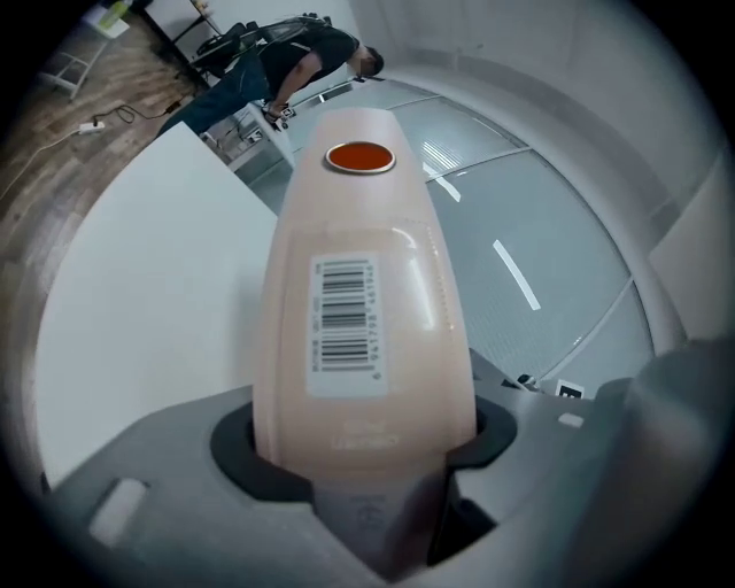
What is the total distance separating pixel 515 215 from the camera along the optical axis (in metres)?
0.671

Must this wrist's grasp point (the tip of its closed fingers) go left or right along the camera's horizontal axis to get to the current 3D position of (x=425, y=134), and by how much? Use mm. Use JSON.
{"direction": "right", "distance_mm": 406}

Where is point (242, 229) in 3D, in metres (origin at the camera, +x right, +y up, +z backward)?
(-0.230, 0.117, -0.270)

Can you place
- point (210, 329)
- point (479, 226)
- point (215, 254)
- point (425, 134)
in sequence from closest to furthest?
1. point (210, 329)
2. point (215, 254)
3. point (479, 226)
4. point (425, 134)

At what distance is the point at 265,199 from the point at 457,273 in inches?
55.82

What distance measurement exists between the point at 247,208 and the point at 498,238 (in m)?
0.936

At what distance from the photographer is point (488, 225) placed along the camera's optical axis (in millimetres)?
692

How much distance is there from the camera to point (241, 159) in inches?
34.84

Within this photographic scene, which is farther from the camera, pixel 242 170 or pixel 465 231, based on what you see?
pixel 242 170

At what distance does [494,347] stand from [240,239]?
0.836 m

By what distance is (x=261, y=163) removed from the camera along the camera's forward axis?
1.360m

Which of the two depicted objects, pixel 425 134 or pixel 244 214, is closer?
pixel 244 214

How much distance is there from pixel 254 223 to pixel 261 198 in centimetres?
121.8

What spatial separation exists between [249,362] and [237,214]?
0.896ft

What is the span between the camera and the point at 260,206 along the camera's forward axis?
1.220 ft

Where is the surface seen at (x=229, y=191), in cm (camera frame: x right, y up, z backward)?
(-27.6, 20.3, -26.3)

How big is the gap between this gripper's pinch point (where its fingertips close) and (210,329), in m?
0.174

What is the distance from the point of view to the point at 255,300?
23.1cm

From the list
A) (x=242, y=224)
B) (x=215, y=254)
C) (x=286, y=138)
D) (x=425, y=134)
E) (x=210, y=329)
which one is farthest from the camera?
(x=286, y=138)

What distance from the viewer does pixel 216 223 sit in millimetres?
205

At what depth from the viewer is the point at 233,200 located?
270mm

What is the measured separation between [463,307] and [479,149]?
1.065 m

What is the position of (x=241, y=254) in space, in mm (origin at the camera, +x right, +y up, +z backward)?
(-203, 61, -242)

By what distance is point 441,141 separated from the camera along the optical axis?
896 mm

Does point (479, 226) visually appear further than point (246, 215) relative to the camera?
Yes

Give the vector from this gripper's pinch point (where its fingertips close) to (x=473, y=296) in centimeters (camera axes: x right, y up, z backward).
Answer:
(42.2, 3.5, -52.7)
